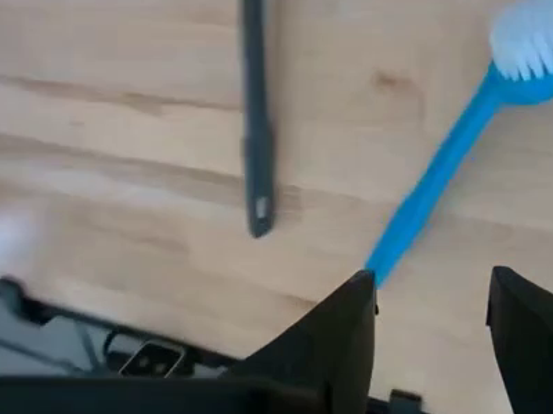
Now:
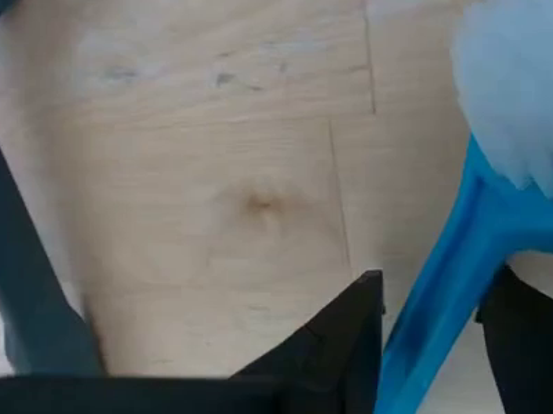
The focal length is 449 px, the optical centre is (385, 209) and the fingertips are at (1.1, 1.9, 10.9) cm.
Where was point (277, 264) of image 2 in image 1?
[386, 111]
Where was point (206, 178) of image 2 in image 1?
[360, 64]
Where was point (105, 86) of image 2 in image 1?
[320, 10]
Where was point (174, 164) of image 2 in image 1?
[345, 55]
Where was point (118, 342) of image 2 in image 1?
[286, 148]
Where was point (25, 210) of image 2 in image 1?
[263, 69]
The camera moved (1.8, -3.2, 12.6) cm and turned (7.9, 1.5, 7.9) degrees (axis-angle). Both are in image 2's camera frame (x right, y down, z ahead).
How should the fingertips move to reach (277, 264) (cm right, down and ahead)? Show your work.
Match in image 1: (386, 111)
Lens distortion: small
Corrected for the turn = (386, 111) rotated by (-7.9, -1.5, -7.9) degrees = (365, 176)
Shift in x = 365 − 277 = 88 px
Pixels from centre = 365 − 385 = -20 px
Depth = (focal length × move right − pixels from centre × move ahead) / shift = (449 × 1.8 − (-20) × 12.6) / 88 = (808.2 − (-252)) / 88 = 1060.2 / 88 = 12.0 cm
Right of the camera = (x − centre x) × depth / focal length = (277 − 385) × 12.0 / 449 = -2.9 cm
Down from the camera = (y − centre y) × depth / focal length = (264 − 209) × 12.0 / 449 = 1.5 cm
From the fingertips = (right, down, depth) − fingertips = (-2.9, 1.5, 12.0) − (1.1, 1.9, 10.9) = (-4.0, -0.4, 1.1) cm
Between the fingers? maybe
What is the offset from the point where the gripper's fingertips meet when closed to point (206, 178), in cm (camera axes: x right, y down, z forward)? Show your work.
Match in image 1: (360, 64)
Lens distortion: small
Corrected for the turn = (360, 64) rotated by (-7.9, -1.5, -7.9) degrees = (334, 135)
Shift in x = 334 − 206 = 128 px
Pixels from centre = 334 − 385 = -51 px
Depth = (focal length × move right − pixels from centre × move ahead) / shift = (449 × 1.8 − (-51) × 12.6) / 128 = (808.2 − (-642.6)) / 128 = 1450.8 / 128 = 11.3 cm
Right of the camera = (x − centre x) × depth / focal length = (206 − 385) × 11.3 / 449 = -4.5 cm
Down from the camera = (y − centre y) × depth / focal length = (178 − 209) × 11.3 / 449 = -0.8 cm
From the fingertips = (right, down, depth) − fingertips = (-4.5, -0.8, 11.3) − (1.1, 1.9, 10.9) = (-5.6, -2.7, 0.4) cm
Between the fingers? no
